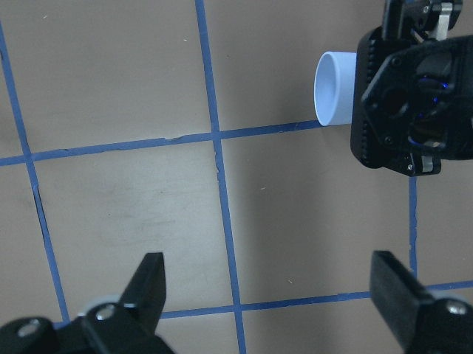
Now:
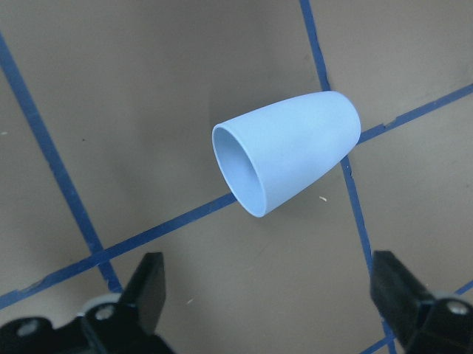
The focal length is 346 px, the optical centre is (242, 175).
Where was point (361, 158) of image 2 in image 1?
hidden
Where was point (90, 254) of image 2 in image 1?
[211, 131]
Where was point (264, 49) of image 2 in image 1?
[369, 20]
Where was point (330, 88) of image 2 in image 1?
hidden
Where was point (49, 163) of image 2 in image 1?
[205, 64]
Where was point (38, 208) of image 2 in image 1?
[191, 91]
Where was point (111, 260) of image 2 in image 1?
[221, 140]
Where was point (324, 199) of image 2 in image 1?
hidden
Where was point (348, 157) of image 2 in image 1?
hidden
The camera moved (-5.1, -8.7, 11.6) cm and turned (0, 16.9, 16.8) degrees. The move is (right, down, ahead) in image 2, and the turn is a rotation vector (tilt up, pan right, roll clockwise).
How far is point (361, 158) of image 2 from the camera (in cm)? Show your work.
In image 1: hidden, so can't triangulate
Depth by eye: about 35.2 cm
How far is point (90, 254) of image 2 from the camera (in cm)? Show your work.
In image 1: (211, 131)
Lens distortion: small
Corrected for the turn = (211, 131) rotated by (0, -16.9, -16.8) degrees = (91, 155)
Parallax in y = 155 - 254 = -99 px
Pixels from centre = 155 - 175 = -20 px
Depth = (focal length * move down - pixels from centre * move ahead) / parallax = (346 * (-8.7) - (-20) * 11.6) / (-99) = (-3010.2 - (-232)) / (-99) = -2778.2 / (-99) = 28.1 cm
